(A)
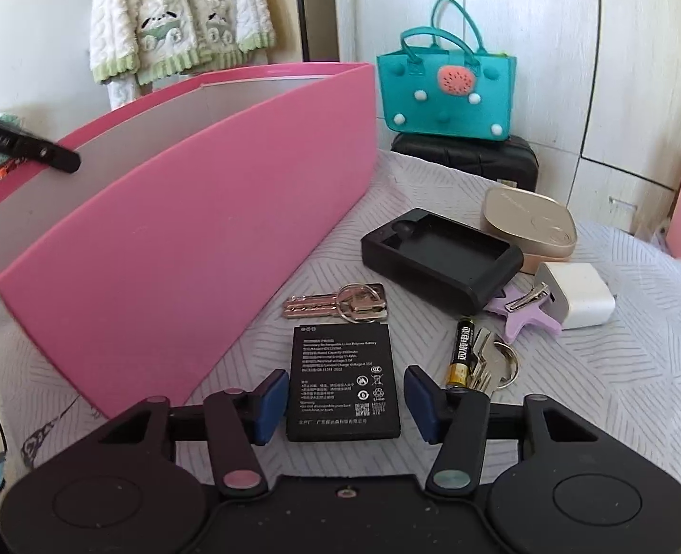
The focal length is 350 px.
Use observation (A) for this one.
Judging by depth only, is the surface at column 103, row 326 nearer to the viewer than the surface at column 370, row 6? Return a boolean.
true

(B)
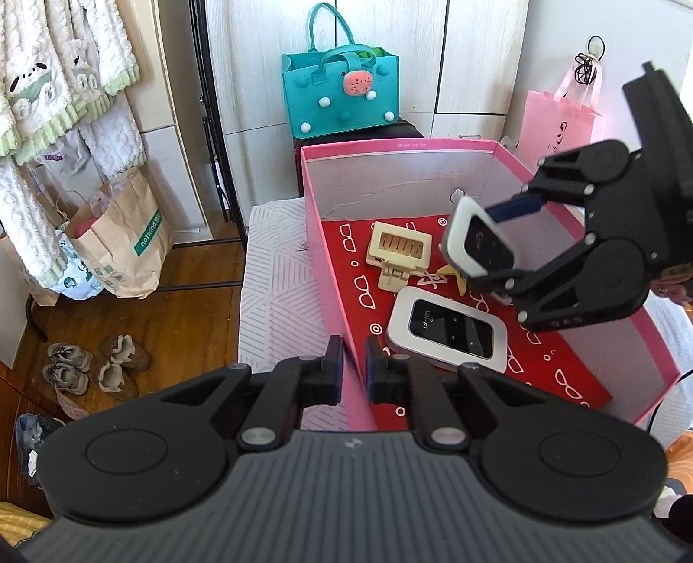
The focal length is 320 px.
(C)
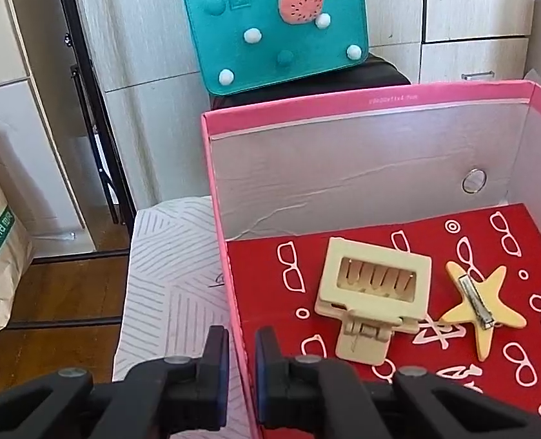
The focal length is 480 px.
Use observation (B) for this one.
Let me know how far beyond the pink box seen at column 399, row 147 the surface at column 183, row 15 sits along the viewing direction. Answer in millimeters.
Depth difference is 443 mm.

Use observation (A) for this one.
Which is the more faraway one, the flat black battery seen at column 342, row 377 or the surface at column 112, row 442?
It's the flat black battery seen at column 342, row 377.

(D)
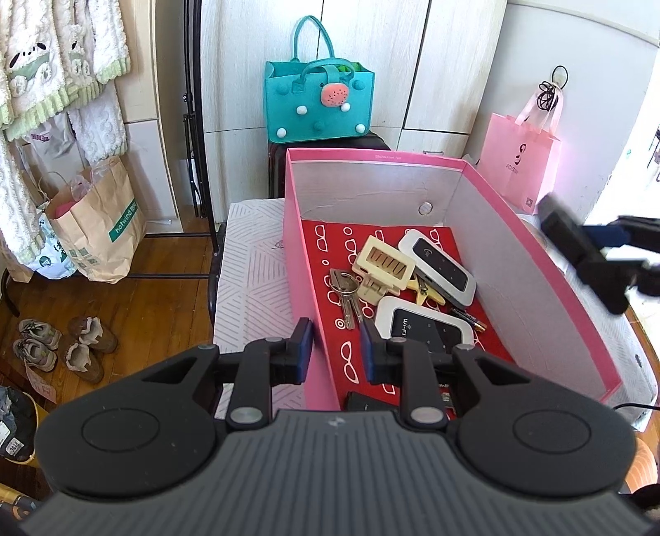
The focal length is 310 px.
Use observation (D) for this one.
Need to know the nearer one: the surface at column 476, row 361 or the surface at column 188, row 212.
The surface at column 476, row 361 is closer to the camera.

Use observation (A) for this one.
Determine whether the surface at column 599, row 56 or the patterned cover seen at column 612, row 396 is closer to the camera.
The patterned cover seen at column 612, row 396, by the look of it.

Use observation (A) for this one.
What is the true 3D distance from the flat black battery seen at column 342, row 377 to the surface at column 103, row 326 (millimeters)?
97 mm

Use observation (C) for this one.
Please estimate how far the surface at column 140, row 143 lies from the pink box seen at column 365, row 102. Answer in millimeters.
Close to 824 mm.

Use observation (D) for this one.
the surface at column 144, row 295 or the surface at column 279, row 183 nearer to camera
The surface at column 279, row 183.

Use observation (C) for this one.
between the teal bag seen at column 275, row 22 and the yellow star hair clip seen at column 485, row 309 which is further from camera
That would be the teal bag.

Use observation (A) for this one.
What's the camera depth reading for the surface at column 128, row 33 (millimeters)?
Looks like 624 mm.

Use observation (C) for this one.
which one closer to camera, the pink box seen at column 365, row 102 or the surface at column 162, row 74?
The pink box seen at column 365, row 102 is nearer.

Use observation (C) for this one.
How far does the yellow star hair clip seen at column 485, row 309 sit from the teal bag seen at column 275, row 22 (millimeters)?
That's roughly 622 mm.

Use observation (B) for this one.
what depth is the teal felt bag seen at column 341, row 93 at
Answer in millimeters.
That's 717 mm.

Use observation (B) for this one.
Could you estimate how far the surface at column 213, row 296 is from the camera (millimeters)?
Around 1100 mm.

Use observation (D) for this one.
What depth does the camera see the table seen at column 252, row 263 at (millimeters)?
Estimated at 313 mm.

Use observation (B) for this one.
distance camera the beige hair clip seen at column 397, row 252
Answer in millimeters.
Close to 271 mm.

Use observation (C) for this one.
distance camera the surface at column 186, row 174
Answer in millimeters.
Estimated at 1078 mm.

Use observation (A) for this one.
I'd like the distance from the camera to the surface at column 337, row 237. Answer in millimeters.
That's 256 mm.

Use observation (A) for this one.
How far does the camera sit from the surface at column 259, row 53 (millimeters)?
1011 mm from the camera.

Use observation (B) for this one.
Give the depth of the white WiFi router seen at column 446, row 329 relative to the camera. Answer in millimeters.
Maybe 233 mm.

